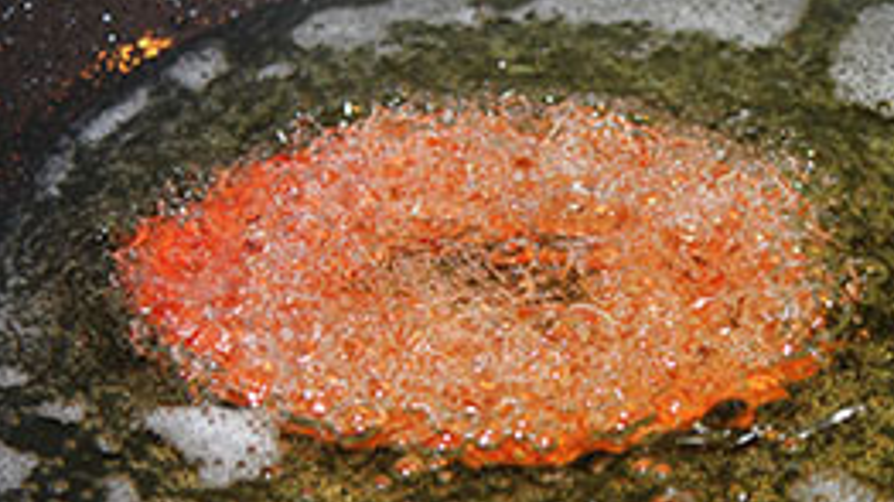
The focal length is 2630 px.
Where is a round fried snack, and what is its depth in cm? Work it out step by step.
Position in the image: (493, 281)
Endpoints: (124, 288), (834, 274)
Apparent size = √((834 − 124)² + (288 − 274)²) = 710 px
Real size ≈ 8.5 cm
Depth = focal length × real size / apparent size = 2630 × 8.5 / 710 = 31.5 cm
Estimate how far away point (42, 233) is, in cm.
32.9
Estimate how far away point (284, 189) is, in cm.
33.2
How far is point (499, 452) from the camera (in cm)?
29.3
